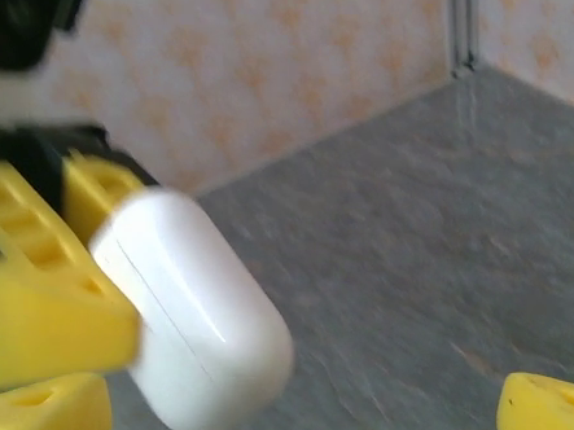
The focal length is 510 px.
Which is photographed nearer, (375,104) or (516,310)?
(516,310)

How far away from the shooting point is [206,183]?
76.3 centimetres

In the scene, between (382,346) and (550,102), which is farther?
(550,102)

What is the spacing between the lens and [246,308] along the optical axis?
0.394ft

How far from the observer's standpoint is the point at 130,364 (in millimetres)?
128

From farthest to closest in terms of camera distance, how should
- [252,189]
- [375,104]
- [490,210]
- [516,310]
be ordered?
[375,104] → [252,189] → [490,210] → [516,310]

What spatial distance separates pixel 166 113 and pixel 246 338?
23.95 inches

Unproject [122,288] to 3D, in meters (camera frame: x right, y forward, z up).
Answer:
(-0.040, 0.125, -0.018)

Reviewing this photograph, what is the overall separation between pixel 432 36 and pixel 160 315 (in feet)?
2.475

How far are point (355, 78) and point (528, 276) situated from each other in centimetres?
42.5

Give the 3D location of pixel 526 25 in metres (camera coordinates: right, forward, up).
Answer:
(0.319, 0.656, 0.253)

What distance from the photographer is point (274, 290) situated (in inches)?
19.99

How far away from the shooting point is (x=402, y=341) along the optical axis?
0.427m

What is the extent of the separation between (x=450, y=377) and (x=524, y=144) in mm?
313

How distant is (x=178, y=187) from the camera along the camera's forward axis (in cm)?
74.8

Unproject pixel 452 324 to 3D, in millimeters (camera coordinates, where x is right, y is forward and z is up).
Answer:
(141, 426, -93)

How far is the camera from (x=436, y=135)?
630 mm

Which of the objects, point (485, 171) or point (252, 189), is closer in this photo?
point (485, 171)

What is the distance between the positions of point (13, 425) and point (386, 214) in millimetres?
498

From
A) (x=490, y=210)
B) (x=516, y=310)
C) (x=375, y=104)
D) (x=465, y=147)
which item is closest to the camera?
(x=516, y=310)

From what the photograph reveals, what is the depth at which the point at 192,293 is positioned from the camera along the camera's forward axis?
0.119 metres

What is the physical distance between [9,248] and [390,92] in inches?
29.06

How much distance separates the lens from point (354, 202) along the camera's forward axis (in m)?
0.574
